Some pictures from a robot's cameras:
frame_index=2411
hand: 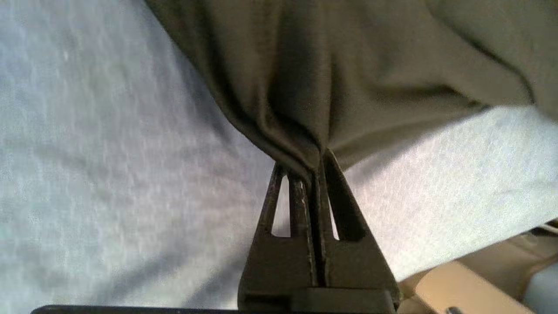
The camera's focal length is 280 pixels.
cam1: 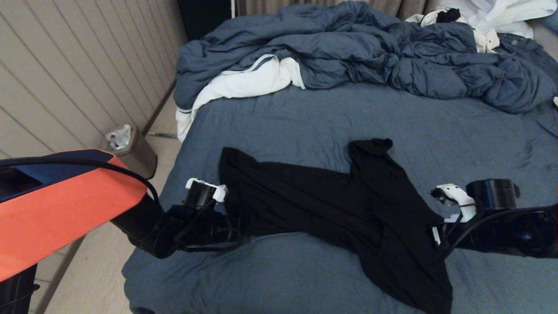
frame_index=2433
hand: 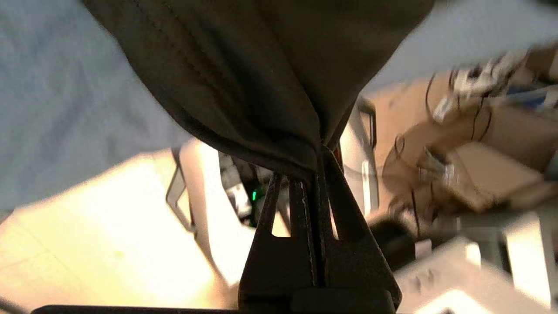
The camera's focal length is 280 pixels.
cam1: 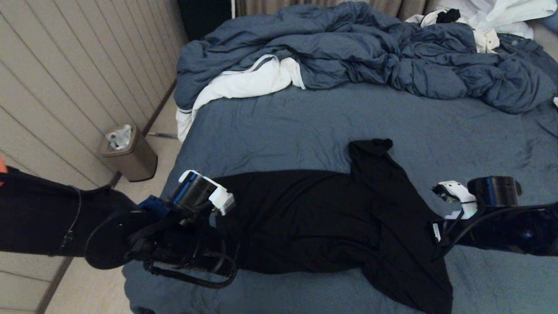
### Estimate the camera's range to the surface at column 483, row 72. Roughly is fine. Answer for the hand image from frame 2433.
around 1182 millimeters

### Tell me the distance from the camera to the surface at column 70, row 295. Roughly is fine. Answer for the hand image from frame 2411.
around 111 millimeters

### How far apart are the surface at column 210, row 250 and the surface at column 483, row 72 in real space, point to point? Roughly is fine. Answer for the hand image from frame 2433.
around 1282 millimeters

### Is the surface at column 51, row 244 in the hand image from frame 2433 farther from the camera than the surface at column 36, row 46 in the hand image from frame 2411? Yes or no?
yes

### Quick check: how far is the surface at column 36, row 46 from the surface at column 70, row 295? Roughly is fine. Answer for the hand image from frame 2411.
around 92 millimeters

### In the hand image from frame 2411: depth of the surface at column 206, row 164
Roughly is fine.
around 116 millimeters

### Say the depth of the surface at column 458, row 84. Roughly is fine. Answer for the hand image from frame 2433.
around 1195 millimeters

